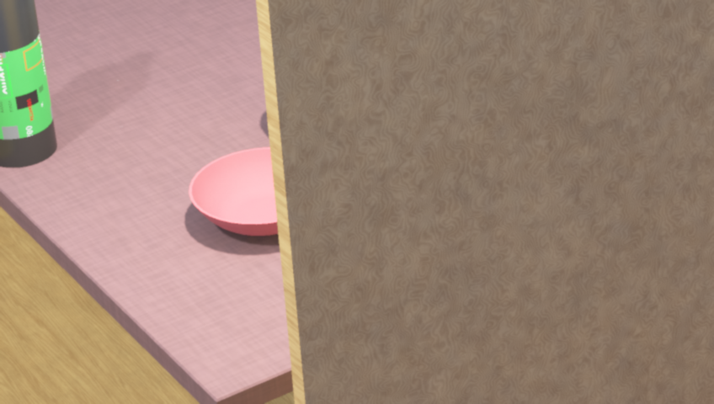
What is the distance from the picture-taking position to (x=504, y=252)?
1.931m

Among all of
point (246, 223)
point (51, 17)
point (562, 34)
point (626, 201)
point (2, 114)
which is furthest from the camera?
point (51, 17)

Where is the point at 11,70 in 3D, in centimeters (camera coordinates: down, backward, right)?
(-15.4, -244.3, -40.4)

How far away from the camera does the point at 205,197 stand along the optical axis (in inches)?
93.74

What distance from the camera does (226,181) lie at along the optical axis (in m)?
2.413

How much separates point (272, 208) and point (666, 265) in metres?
0.518

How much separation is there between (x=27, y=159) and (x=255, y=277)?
0.391 metres

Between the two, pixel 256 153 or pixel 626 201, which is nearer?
pixel 626 201

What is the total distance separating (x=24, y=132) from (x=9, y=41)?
122 mm

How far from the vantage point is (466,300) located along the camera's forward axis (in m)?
1.931

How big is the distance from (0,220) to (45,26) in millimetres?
1130

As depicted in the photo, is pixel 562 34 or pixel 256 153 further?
pixel 256 153

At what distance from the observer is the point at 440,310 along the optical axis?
1917mm

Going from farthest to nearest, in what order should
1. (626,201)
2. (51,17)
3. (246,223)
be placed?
1. (51,17)
2. (246,223)
3. (626,201)

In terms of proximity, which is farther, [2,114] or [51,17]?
[51,17]

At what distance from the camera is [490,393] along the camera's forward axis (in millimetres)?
2002

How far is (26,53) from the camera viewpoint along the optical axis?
2444 mm

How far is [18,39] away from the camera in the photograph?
7.967 ft

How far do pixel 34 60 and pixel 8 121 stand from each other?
0.081 m

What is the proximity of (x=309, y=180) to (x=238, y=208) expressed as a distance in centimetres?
63.5

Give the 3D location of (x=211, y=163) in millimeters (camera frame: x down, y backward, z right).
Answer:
(-44, -2406, -167)

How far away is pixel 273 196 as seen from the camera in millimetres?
2409

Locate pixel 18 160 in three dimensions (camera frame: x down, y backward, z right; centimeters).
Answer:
(-5.0, -250.5, -40.5)
